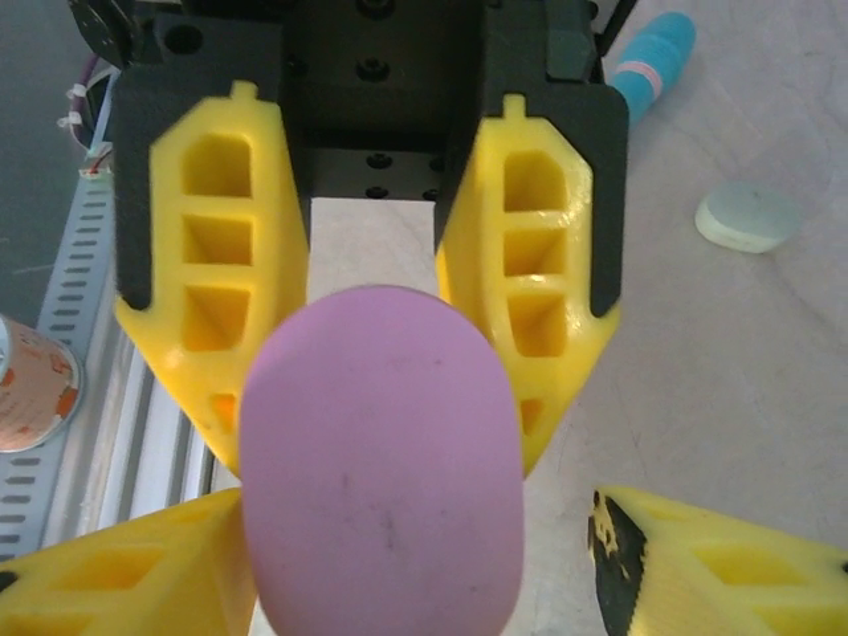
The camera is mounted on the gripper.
- jaw alignment to the teal cylinder: 0.16 metres right and 0.08 metres up
- the pale mint case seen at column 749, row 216 depth along approach from fingertips: 0.26 metres
- the teal cylinder approach depth from fingertips: 0.35 metres
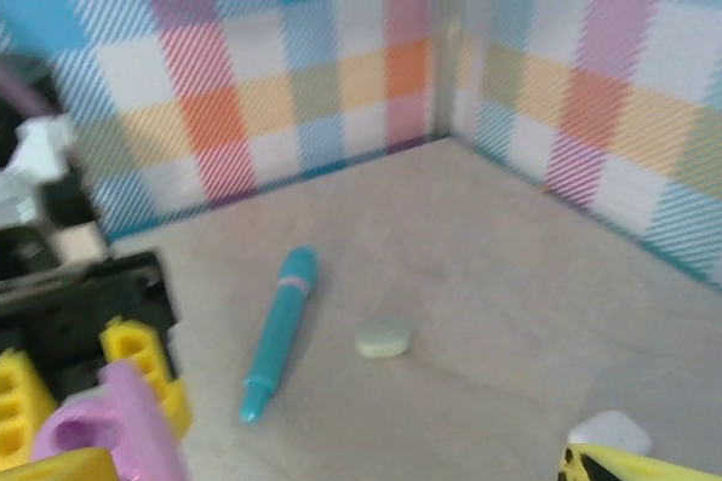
- the teal pen depth along approach from fingertips: 0.36 metres
- the mint pebble case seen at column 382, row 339 approach depth from fingertips: 0.35 metres
